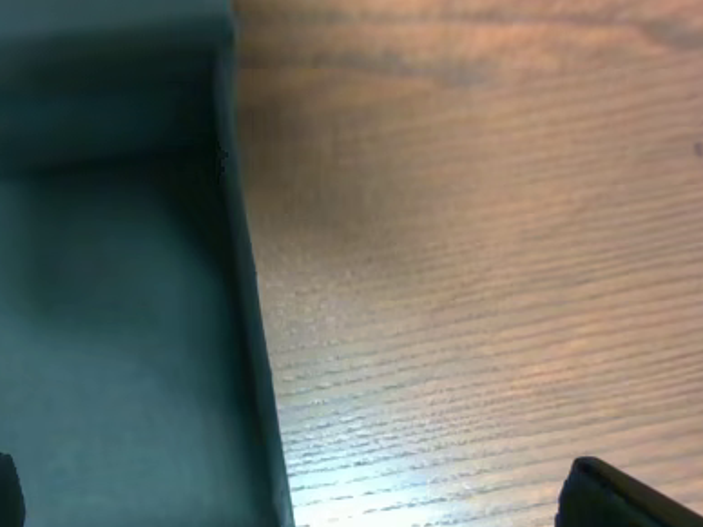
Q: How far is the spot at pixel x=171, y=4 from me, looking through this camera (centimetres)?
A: Around 11.2 centimetres
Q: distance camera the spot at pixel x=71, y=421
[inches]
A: Around 7.1 inches
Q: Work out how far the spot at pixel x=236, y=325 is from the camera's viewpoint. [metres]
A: Around 0.193 metres
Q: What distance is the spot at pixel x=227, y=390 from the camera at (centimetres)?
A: Around 19.2 centimetres
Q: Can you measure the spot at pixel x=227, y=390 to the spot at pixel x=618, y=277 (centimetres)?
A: Around 14.5 centimetres
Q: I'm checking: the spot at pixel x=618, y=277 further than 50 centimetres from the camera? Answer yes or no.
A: No
